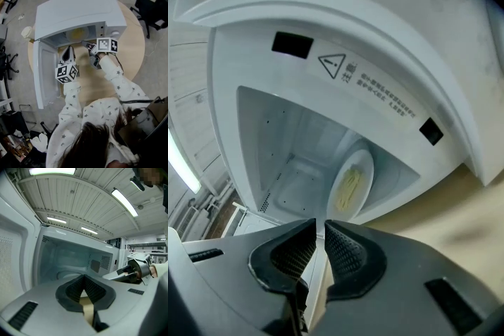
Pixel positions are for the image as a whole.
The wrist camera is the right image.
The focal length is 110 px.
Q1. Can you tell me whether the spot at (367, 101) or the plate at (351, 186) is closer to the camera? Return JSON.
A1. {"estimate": "spot at (367, 101)"}

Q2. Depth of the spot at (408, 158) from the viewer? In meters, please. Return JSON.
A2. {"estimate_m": 0.086}

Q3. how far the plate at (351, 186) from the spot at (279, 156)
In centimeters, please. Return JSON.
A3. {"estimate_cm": 22.8}

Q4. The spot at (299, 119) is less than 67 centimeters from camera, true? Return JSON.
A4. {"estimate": true}

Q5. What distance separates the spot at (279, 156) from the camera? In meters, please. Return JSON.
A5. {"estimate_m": 0.284}

